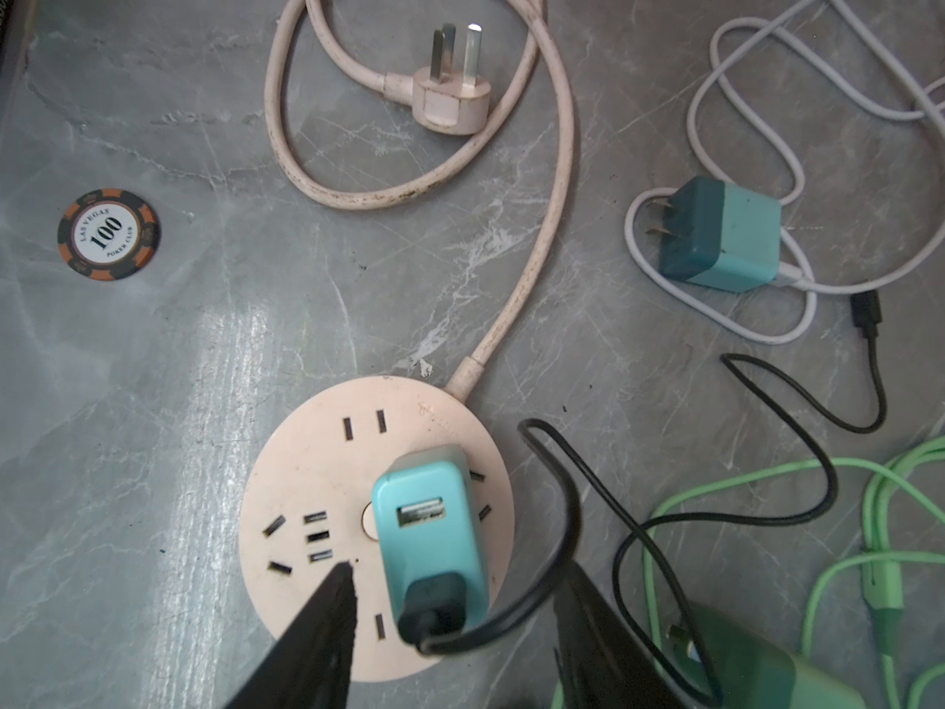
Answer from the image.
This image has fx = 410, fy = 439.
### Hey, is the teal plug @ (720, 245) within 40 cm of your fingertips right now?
yes

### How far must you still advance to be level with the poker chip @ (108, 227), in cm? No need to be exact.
12

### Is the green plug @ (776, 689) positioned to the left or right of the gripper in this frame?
right

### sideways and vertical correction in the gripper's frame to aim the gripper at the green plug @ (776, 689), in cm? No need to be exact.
right: 11 / down: 7

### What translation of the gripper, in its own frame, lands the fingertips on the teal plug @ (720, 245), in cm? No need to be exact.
right: 12 / up: 5 / forward: 12

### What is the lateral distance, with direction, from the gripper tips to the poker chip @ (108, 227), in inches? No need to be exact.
left: 6

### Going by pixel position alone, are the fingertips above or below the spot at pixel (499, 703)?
above

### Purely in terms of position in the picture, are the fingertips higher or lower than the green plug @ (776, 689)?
higher

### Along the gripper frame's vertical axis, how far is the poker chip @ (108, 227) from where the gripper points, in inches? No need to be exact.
up: 2

